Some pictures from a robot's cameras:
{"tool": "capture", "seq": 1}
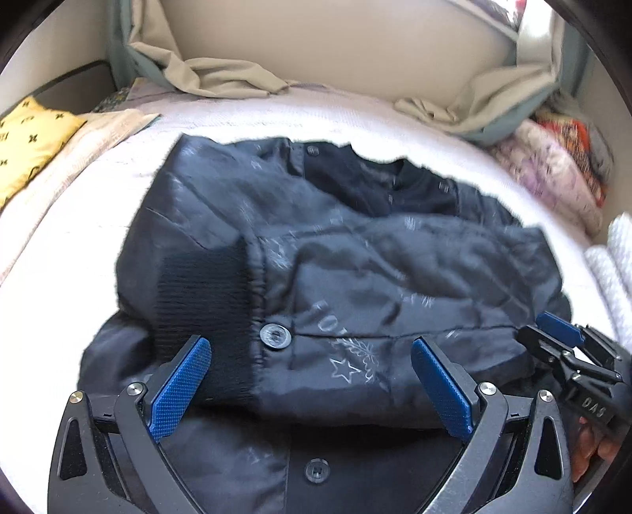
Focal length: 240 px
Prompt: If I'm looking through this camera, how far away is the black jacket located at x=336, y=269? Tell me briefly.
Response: 14.9 centimetres, roughly.

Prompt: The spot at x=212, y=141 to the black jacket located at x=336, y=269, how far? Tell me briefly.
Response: About 16.5 centimetres.

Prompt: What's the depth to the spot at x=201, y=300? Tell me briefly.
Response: Estimated at 12.4 centimetres.

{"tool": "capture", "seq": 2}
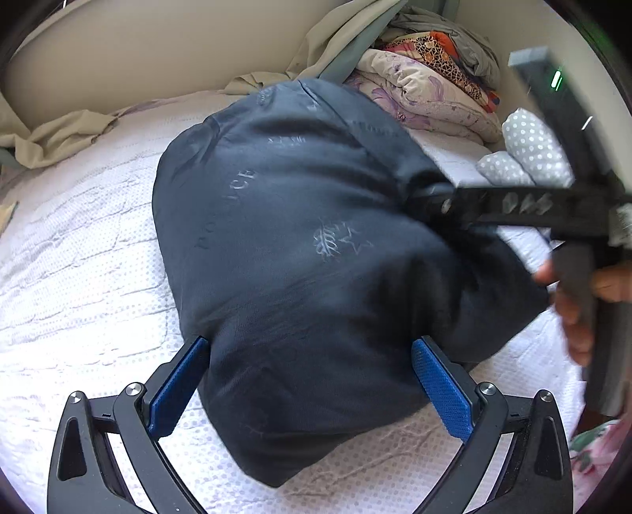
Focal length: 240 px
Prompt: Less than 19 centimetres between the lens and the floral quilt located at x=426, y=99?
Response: No

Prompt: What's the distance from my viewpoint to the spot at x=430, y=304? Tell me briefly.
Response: Roughly 12.8 centimetres.

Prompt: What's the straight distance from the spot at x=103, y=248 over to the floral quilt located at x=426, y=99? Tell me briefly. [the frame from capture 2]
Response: Around 71.1 centimetres.

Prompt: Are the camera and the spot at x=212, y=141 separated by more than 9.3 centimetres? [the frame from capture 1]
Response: Yes

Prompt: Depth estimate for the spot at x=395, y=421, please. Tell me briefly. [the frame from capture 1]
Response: Approximately 10.6 centimetres.

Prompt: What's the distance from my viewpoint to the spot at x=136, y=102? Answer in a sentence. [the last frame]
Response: The depth is 51.1 centimetres.

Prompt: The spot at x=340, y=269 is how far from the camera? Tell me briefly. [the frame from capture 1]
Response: About 15.0 centimetres from the camera.

